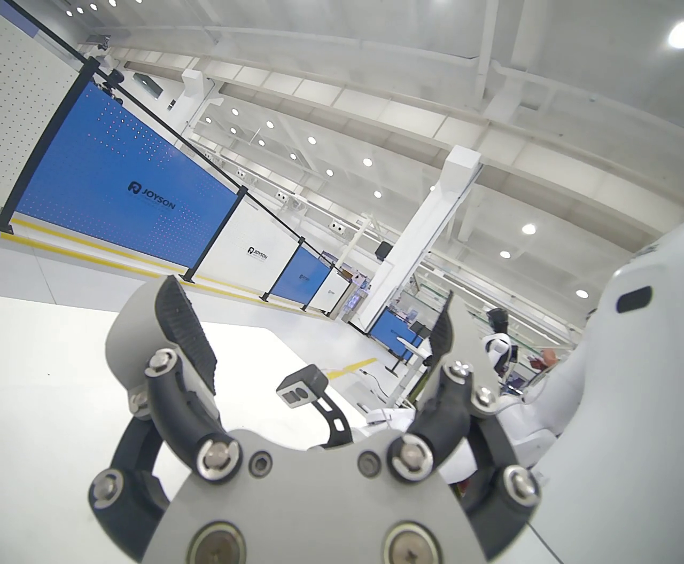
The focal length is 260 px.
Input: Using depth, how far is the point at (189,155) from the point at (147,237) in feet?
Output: The distance of the point at (189,155) from the point at (147,237) is about 2.6 ft.
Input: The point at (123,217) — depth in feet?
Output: In camera coordinates, the point at (123,217) has a depth of 6.2 ft.
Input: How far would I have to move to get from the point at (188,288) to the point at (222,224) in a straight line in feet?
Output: The direct distance between the point at (188,288) and the point at (222,224) works out to 2.4 ft.
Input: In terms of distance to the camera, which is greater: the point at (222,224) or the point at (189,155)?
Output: Between the point at (222,224) and the point at (189,155), the greater distance from the camera belongs to the point at (222,224).
